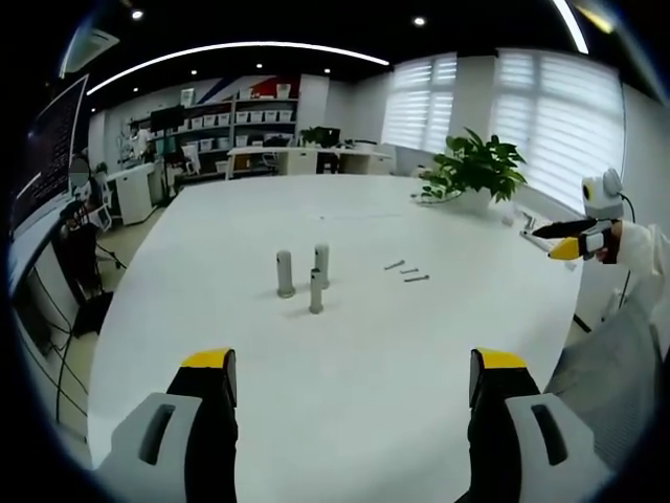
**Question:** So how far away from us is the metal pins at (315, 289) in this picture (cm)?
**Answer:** approximately 26.5 cm

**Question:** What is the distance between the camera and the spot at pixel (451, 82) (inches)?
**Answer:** approximately 87.6 in

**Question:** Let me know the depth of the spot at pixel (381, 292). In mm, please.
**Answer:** approximately 333 mm

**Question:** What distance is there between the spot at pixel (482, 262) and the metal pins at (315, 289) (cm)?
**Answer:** approximately 40.6 cm

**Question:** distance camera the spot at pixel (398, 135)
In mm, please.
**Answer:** approximately 3551 mm

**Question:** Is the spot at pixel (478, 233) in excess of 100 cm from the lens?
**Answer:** no

